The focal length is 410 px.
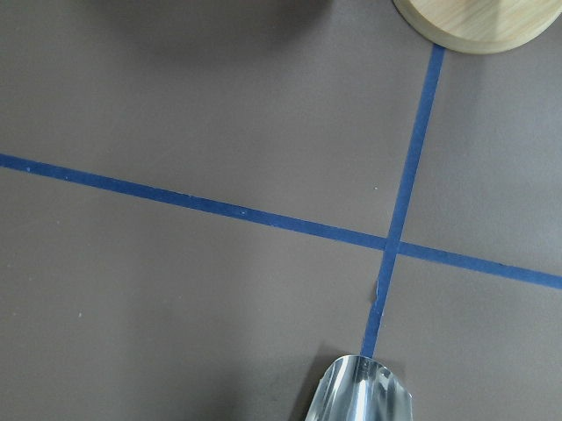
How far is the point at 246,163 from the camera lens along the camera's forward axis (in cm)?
31.6

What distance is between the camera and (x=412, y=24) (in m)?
0.31

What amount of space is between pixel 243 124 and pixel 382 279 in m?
0.16

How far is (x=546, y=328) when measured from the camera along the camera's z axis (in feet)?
1.05

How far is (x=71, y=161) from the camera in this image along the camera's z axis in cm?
31.5

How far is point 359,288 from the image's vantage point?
319 millimetres

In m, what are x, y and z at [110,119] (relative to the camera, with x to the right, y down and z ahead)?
(-0.133, -0.069, 0.315)

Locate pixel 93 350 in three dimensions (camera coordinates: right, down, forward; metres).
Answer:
(-0.148, 0.111, 0.319)

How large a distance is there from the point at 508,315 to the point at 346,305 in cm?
12.9

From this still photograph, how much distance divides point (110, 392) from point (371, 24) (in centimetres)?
35.4

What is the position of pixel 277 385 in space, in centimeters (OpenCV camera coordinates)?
(-0.4, 14.0, 32.1)

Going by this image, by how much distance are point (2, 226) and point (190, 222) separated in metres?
0.15

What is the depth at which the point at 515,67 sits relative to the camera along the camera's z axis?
1.037 feet

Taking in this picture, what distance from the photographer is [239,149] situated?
0.32 metres

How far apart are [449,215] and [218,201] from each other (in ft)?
0.59

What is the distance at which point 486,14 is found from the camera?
0.992 ft

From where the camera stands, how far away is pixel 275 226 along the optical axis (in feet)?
1.04

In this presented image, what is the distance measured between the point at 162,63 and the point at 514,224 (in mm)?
303
